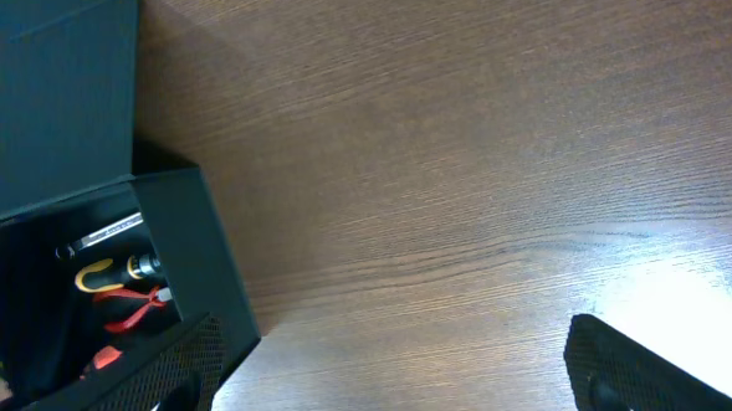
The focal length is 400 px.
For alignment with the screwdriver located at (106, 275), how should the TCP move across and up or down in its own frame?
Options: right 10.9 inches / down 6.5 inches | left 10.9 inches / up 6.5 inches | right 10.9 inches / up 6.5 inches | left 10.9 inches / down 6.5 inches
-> left 10.9 inches / down 6.5 inches
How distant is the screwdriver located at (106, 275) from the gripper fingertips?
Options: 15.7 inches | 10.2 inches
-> 15.7 inches
